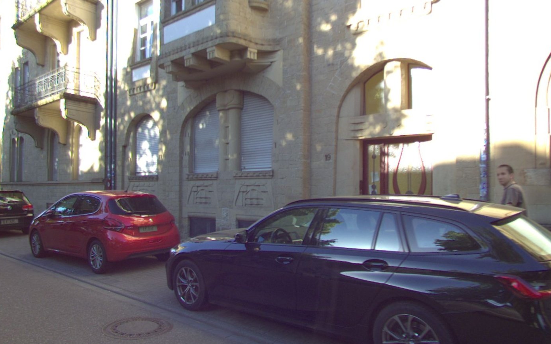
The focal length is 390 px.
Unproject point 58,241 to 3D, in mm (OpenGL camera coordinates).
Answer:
(-4397, -1371, -7712)

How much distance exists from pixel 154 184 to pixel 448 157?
8.42m

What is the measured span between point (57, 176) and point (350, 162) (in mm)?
12640

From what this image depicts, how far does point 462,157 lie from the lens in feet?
22.0

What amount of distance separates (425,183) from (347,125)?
1.81 meters

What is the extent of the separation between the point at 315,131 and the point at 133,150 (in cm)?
722

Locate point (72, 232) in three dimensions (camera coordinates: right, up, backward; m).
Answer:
(-3.92, -1.13, -7.35)

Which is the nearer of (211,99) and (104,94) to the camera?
(211,99)

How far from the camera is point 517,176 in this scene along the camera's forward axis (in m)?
5.36

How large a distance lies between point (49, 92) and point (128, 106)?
579 centimetres

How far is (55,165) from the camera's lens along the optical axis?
16.1m

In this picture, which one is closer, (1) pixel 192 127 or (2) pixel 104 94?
(1) pixel 192 127

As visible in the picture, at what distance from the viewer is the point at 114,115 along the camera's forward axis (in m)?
13.3

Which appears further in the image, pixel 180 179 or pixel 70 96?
pixel 70 96

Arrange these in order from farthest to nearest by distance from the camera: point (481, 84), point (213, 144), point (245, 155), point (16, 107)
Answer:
point (16, 107) → point (213, 144) → point (245, 155) → point (481, 84)

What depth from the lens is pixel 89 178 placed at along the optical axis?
540 inches

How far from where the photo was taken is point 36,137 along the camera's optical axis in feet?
53.1

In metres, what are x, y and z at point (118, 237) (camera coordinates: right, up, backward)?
(-2.73, -1.10, -6.69)

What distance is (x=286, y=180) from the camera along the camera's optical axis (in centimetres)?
847

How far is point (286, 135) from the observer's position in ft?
27.9

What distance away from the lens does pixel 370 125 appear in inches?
308

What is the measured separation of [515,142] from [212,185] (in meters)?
6.49

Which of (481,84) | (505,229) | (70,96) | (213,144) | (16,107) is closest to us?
(505,229)
